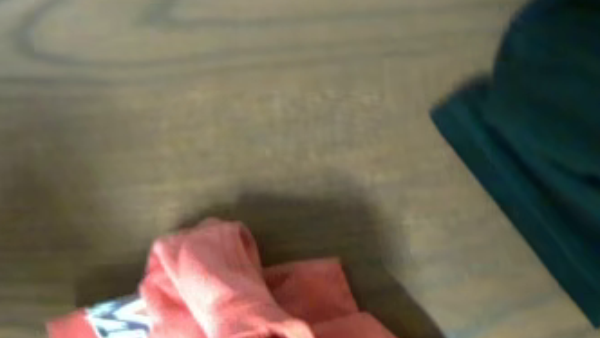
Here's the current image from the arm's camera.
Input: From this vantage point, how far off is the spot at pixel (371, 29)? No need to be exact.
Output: 37cm or so.
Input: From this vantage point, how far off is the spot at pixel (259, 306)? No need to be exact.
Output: 28cm or so.
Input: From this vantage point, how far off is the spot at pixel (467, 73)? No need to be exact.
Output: 35cm or so.
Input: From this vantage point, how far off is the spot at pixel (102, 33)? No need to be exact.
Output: 43cm or so.
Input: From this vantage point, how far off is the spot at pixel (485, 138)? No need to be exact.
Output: 32cm or so.
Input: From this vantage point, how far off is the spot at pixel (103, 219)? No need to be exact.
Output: 40cm or so.
